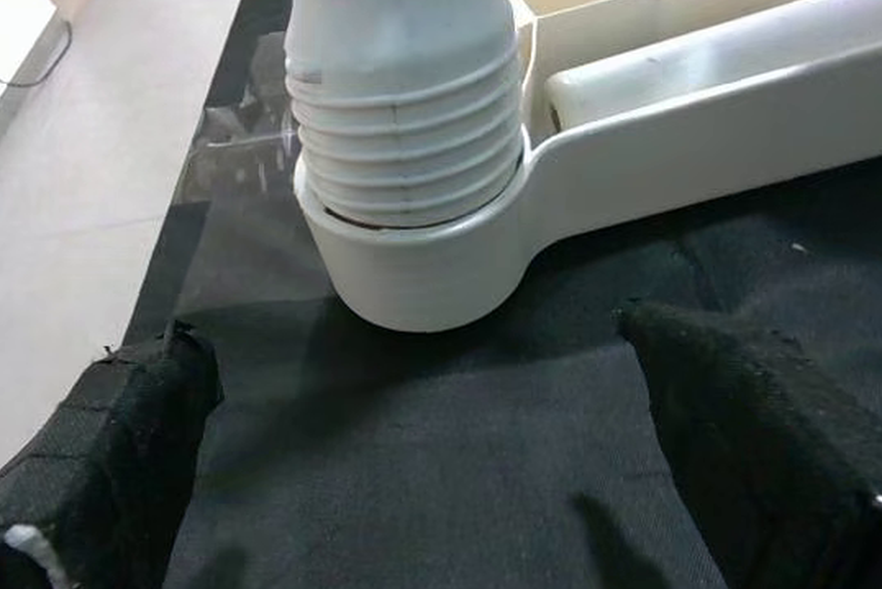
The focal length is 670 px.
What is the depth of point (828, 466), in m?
0.061
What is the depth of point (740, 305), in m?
0.214
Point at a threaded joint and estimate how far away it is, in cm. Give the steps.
Location: (409, 145)
Edge pixels: (286, 53), (517, 42)
Apparent size = √((517 − 286)² + (53 − 42)²) = 231 px
Real size ≈ 5.8 cm
Depth = focal length × real size ÷ apparent size = 670 × 5.8 ÷ 231 = 16.8 cm
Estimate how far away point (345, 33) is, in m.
0.156
